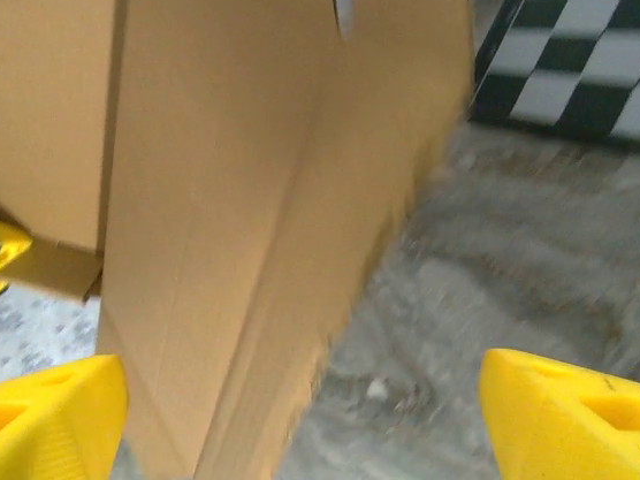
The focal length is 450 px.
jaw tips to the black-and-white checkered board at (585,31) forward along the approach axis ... 320 millimetres
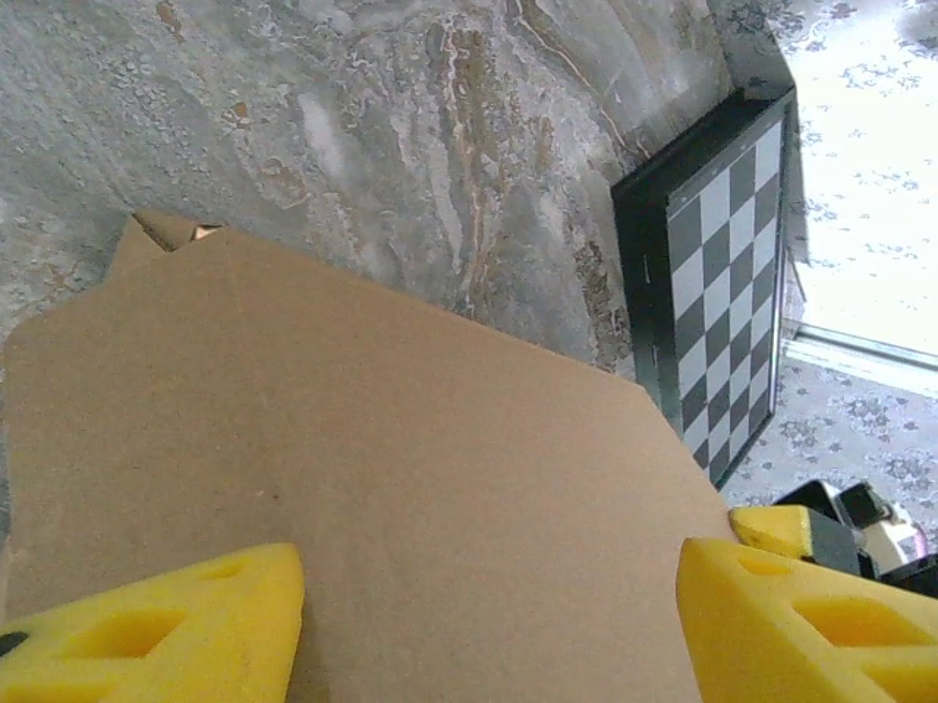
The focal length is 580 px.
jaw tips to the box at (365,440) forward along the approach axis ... 36 millimetres
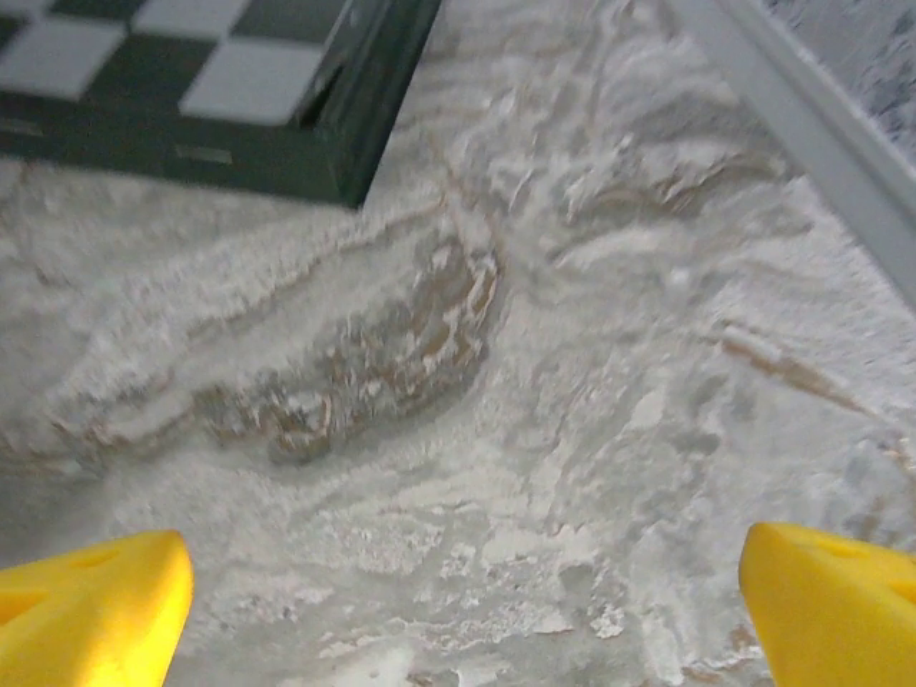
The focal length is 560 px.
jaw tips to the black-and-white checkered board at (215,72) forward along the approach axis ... 155 millimetres
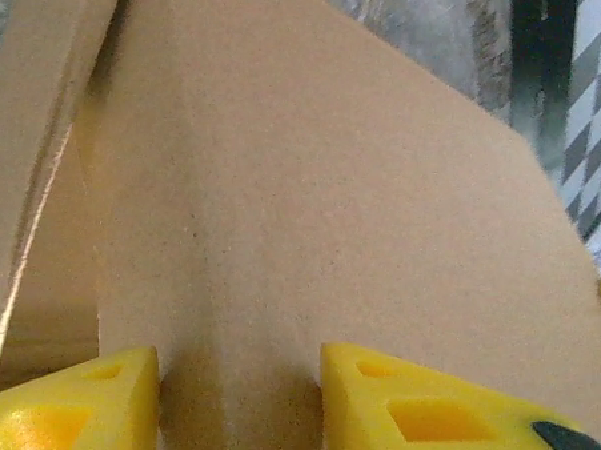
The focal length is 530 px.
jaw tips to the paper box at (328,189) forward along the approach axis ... 40 millimetres
